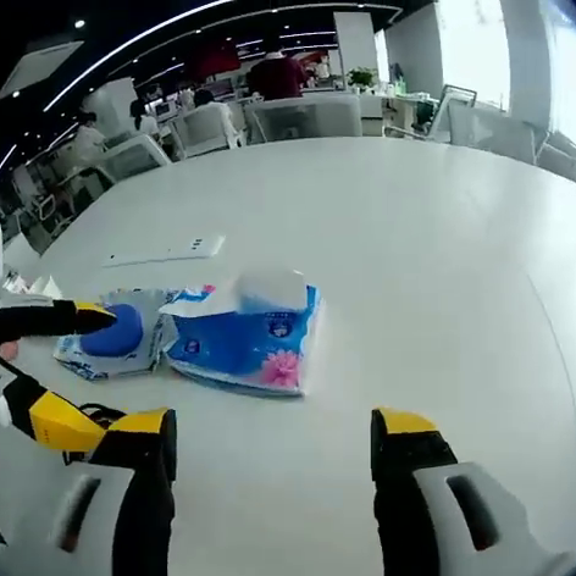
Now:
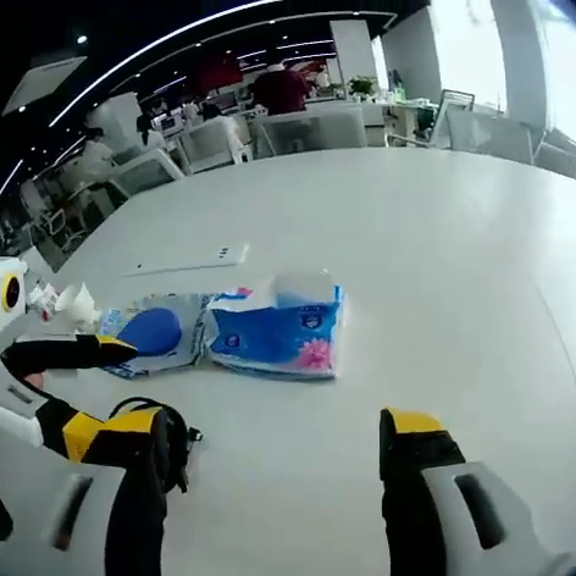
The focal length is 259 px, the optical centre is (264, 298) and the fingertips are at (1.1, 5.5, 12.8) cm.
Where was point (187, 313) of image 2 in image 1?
[150, 310]
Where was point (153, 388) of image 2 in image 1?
[112, 393]
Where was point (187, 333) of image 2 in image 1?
[147, 334]
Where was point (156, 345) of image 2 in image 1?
[117, 345]
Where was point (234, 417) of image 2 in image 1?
[199, 429]
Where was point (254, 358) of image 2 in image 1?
[214, 367]
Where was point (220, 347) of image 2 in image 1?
[178, 353]
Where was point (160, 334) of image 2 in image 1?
[122, 333]
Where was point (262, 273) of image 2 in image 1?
[229, 271]
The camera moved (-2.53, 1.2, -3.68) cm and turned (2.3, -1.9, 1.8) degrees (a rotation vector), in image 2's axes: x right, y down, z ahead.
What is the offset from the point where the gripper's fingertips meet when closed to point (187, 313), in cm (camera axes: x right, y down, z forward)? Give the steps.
Match in image 1: (150, 310)
Lens distortion: too large to triangulate
Estimated depth ≈ 34.3 cm
Right of the camera ≈ -10.6 cm
Down from the camera ≈ 2.1 cm
Offset = (right, down, depth) − fingertips = (-10.6, 2.1, 34.3) − (1.1, 5.5, 12.8) = (-11.7, -3.4, 21.5) cm
Between the fingers? no
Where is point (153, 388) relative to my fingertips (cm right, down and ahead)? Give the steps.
Match in image 1: (112, 393)
Lens distortion: too large to triangulate
Estimated depth ≈ 28.4 cm
Right of the camera ≈ -13.7 cm
Down from the camera ≈ 11.2 cm
Offset = (right, down, depth) − fingertips = (-13.7, 11.2, 28.4) − (1.1, 5.5, 12.8) = (-14.8, 5.7, 15.6) cm
Between the fingers? no
